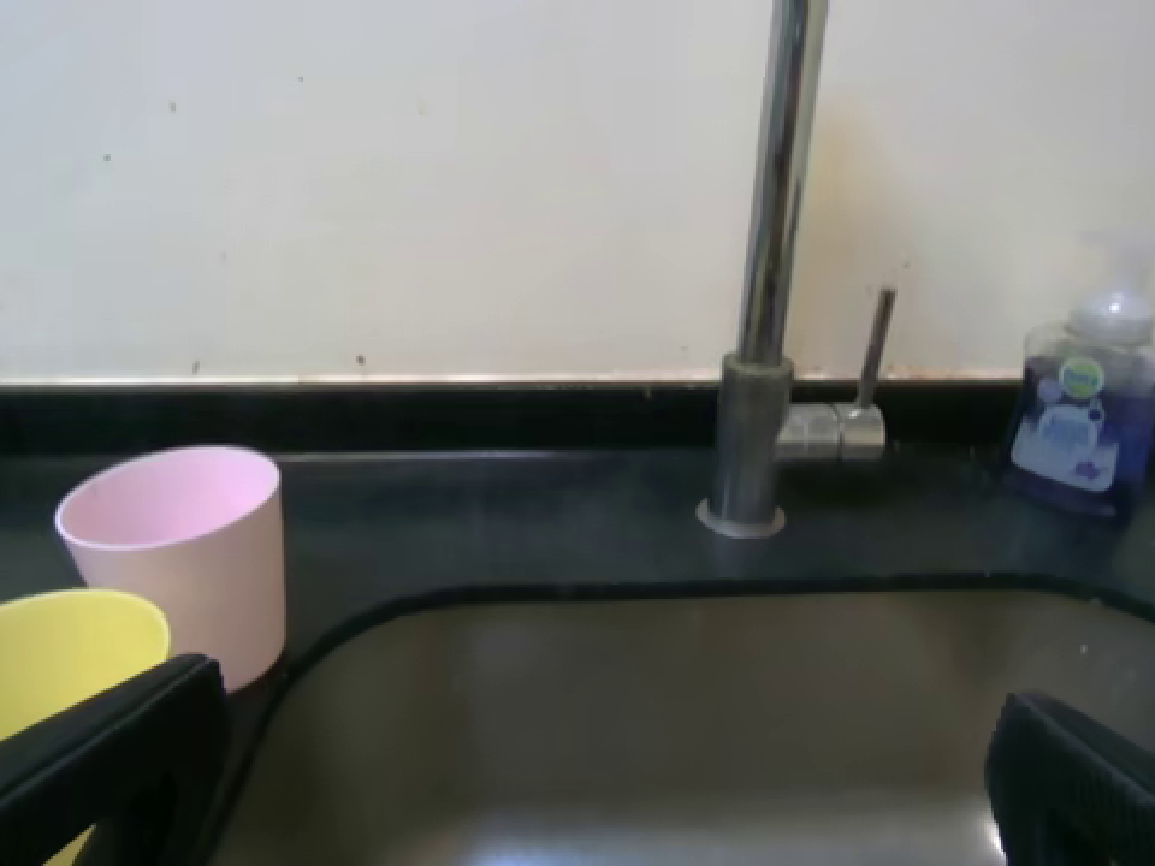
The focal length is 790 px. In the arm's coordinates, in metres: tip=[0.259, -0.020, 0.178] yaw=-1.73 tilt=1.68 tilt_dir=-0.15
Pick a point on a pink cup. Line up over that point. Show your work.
Pink cup: pixel (176, 554)
Where the gripper would land: below the image
Error right in the image ≈ -0.159 m
Error up in the image ≈ 0.130 m
Image right, in the arm's axes = (cos(yaw), sin(yaw)) = (cos(-1.73), sin(-1.73)) = (-0.159, -0.987)
Image up, in the arm's axes = (-sin(yaw), cos(yaw)) = (0.987, -0.159)
Move = error right · image right + error up · image up = -0.159 · (-0.159, -0.987) + 0.130 · (0.987, -0.159) = (0.154, 0.136) m
Goal = tip + move = (0.259, -0.020) + (0.154, 0.136) = (0.413, 0.116) m
Distance to move = √(0.154² + 0.136²) = 0.205 m
Lined up to begin with (within 0.02 m)? 0.205 ≥ 0.02, so no
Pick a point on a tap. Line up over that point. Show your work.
Tap: pixel (768, 265)
Where the gripper would land: below the image
Error right in the image ≈ 0.051 m
Error up in the image ≈ 0.296 m
Image right, in the arm's axes = (cos(yaw), sin(yaw)) = (cos(-1.73), sin(-1.73)) = (-0.159, -0.987)
Image up, in the arm's axes = (-sin(yaw), cos(yaw)) = (0.987, -0.159)
Move = error right · image right + error up · image up = 0.051 · (-0.159, -0.987) + 0.296 · (0.987, -0.159) = (0.284, -0.097) m
Goal = tip + move = (0.259, -0.020) + (0.284, -0.097) = (0.543, -0.117) m
Distance to move = √(0.284² + (-0.097)²) = 0.300 m
Lined up to begin with (within 0.02 m)? 0.300 ≥ 0.02, so no
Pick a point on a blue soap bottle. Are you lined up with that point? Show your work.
Blue soap bottle: pixel (1093, 395)
Where the gripper would land: below the image
Error right in the image ≈ 0.230 m
Error up in the image ≈ 0.323 m
Image right, in the arm's axes = (cos(yaw), sin(yaw)) = (cos(-1.73), sin(-1.73)) = (-0.159, -0.987)
Image up, in the arm's axes = (-sin(yaw), cos(yaw)) = (0.987, -0.159)
Move = error right · image right + error up · image up = 0.230 · (-0.159, -0.987) + 0.323 · (0.987, -0.159) = (0.282, -0.278) m
Goal = tip + move = (0.259, -0.020) + (0.282, -0.278) = (0.541, -0.298) m
Distance to move = √(0.282² + (-0.278)²) = 0.396 m
Lined up (within 0.02 m)? 0.396 ≥ 0.02, so no
